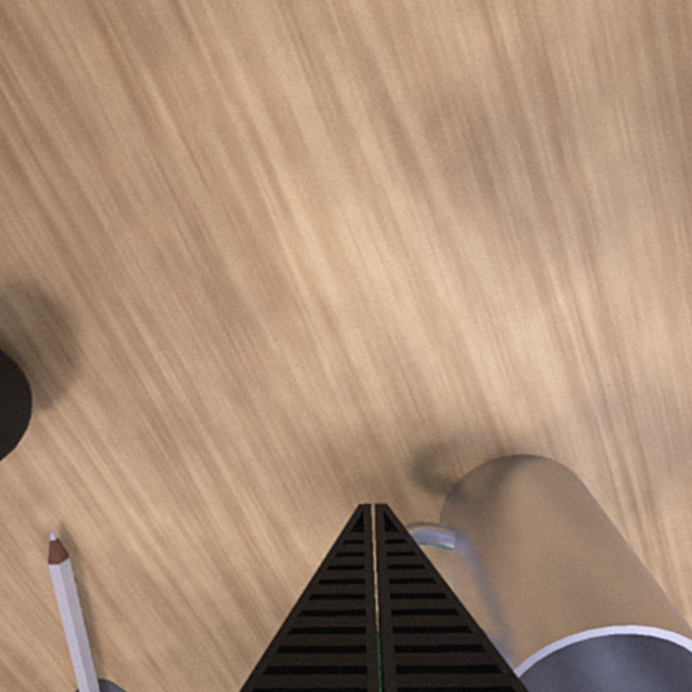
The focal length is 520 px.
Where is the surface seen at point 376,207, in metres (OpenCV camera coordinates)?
(0.012, -0.054, 0.203)

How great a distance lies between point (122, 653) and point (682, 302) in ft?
1.069

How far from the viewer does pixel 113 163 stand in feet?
0.648

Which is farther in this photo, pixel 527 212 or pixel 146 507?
pixel 146 507

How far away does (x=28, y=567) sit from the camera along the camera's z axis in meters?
0.261

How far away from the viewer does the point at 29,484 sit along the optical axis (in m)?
0.245

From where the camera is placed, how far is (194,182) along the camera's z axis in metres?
0.200

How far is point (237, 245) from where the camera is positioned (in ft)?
0.682

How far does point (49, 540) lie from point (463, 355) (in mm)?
219

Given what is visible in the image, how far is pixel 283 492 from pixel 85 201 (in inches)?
5.95

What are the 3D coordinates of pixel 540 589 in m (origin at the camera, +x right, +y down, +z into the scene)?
(0.064, 0.080, 0.170)

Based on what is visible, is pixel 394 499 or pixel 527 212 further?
pixel 394 499

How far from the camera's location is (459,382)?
0.748ft

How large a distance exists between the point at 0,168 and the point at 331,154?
0.413 feet

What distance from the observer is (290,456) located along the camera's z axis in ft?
0.788

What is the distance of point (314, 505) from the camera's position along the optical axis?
0.249 meters

